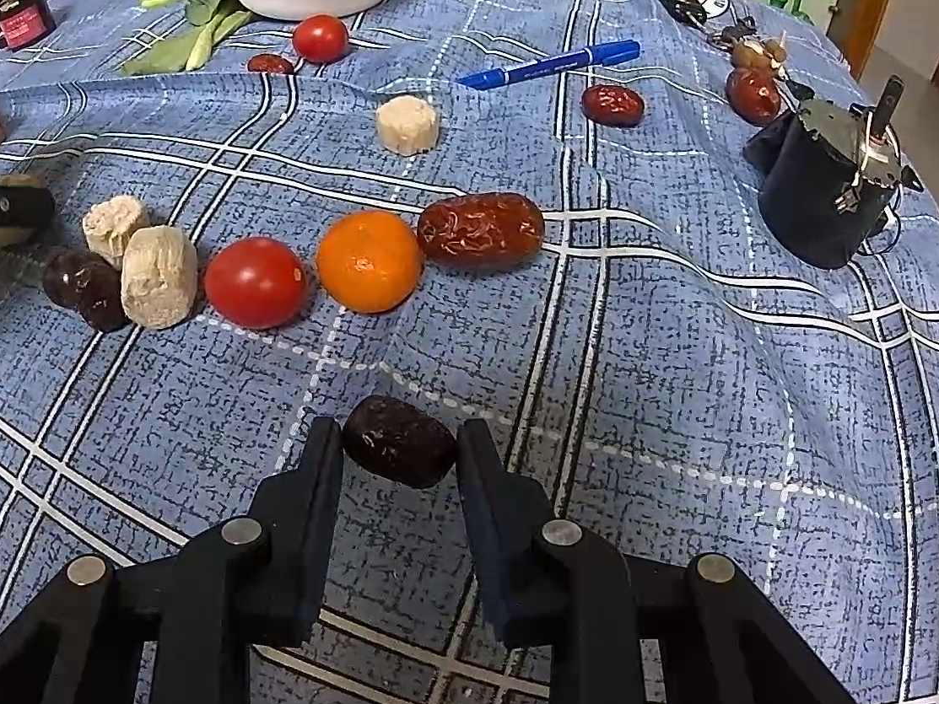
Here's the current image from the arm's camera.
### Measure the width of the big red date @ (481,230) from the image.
2.4 cm

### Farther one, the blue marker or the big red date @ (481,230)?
the blue marker

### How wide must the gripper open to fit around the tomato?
3.1 cm

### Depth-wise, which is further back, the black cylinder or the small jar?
the small jar

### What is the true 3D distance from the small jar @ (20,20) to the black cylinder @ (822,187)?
63.7 cm

